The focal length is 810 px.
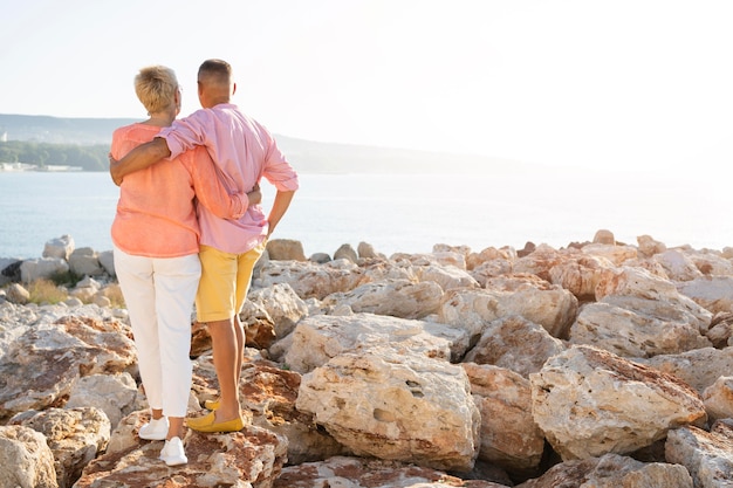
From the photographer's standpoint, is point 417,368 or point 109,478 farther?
point 417,368

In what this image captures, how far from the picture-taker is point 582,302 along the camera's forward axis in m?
7.37

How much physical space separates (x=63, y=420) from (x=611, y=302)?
4.01m

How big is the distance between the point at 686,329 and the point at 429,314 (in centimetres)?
202

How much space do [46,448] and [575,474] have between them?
2423 mm

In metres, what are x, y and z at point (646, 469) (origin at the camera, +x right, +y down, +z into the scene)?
(1.21, 0.98, 3.50)

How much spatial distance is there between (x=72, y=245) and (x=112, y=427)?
1493 centimetres

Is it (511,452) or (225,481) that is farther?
(511,452)

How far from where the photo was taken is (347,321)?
5.55 meters

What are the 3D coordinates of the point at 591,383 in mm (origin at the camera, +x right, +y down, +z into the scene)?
(1154, 714, 4145)

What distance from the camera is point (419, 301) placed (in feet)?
22.4

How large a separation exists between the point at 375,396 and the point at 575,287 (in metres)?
3.88

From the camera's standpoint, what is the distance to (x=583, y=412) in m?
4.08

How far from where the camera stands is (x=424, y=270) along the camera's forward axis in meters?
8.59

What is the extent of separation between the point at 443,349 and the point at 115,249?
2.44 m

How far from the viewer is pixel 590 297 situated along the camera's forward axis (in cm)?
739

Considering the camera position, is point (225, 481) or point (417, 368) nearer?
point (225, 481)

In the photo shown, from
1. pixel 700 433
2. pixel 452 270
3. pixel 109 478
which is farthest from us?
pixel 452 270

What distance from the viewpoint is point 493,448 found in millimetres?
4414

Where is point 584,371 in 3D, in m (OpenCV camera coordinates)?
(1.14, 0.66, 4.21)

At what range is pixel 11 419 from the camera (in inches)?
179

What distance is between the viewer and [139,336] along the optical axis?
139 inches

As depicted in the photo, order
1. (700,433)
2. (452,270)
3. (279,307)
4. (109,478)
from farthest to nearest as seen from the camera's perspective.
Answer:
(452,270)
(279,307)
(700,433)
(109,478)
